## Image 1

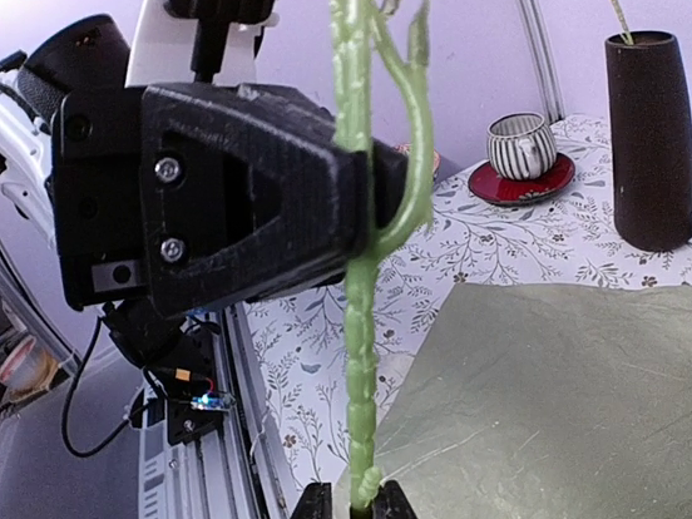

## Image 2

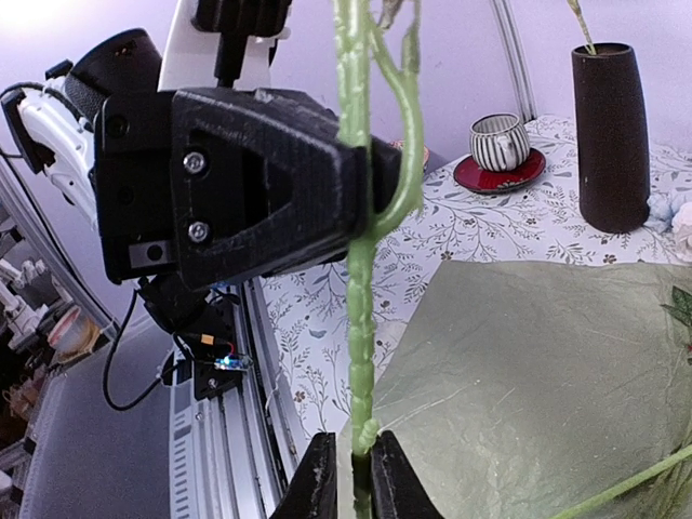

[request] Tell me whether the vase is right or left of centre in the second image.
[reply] right
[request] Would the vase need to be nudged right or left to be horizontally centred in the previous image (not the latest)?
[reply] left
